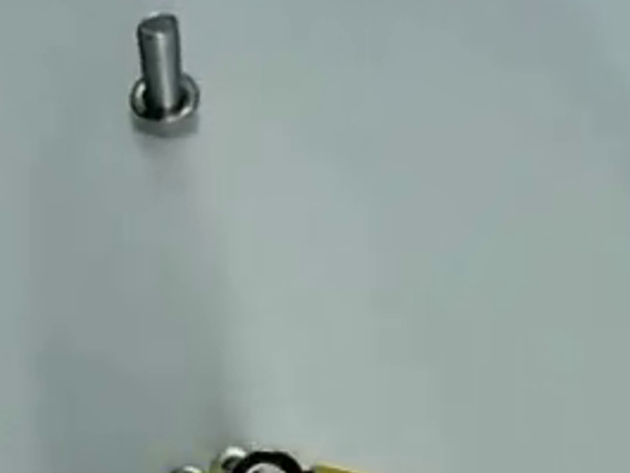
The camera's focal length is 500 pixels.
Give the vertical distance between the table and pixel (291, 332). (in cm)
0 centimetres.

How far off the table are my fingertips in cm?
8 centimetres.

